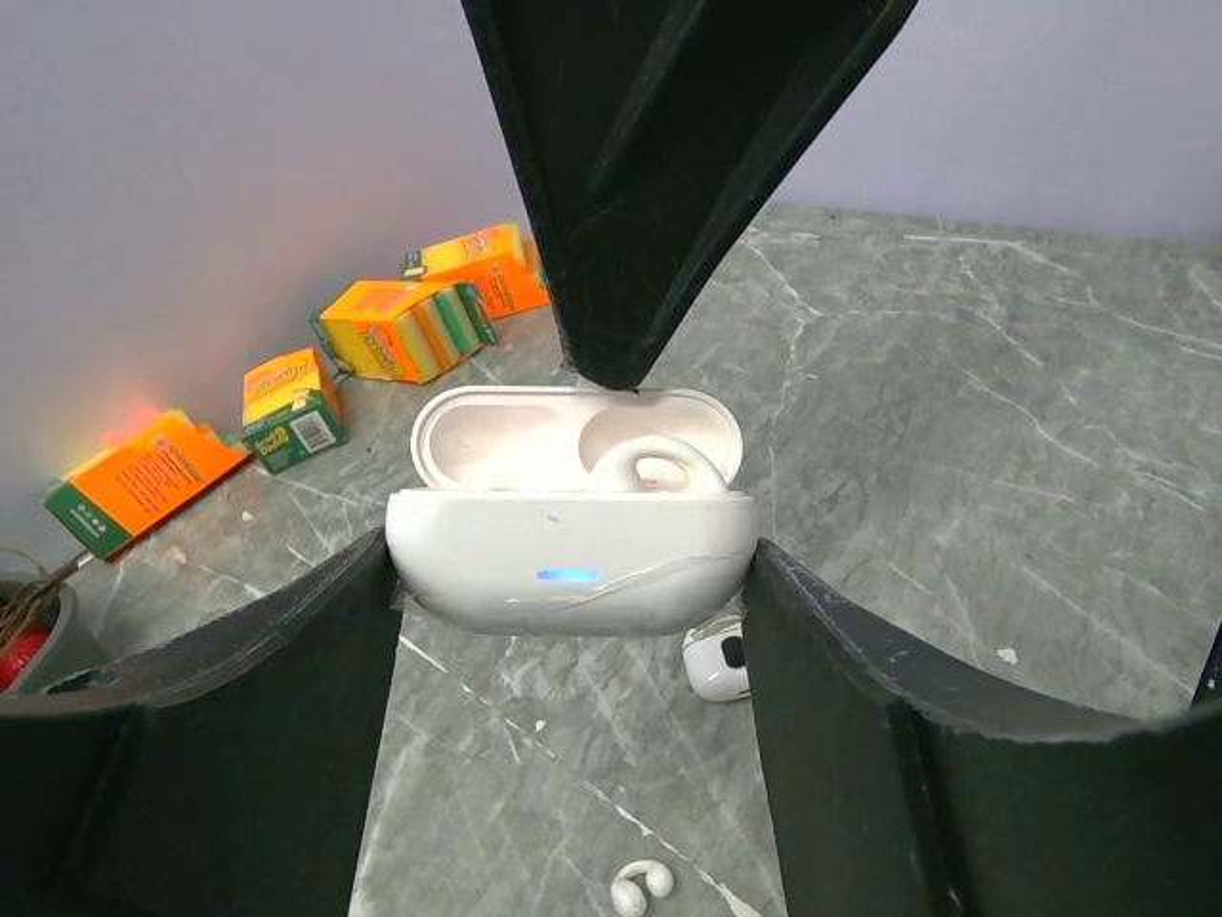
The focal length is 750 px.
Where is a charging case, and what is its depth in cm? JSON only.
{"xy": [516, 543], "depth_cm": 12.7}
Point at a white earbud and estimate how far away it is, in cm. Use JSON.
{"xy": [655, 879], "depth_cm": 32.8}
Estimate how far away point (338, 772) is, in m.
0.109
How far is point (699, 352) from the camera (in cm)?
63.5
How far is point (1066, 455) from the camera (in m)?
0.454
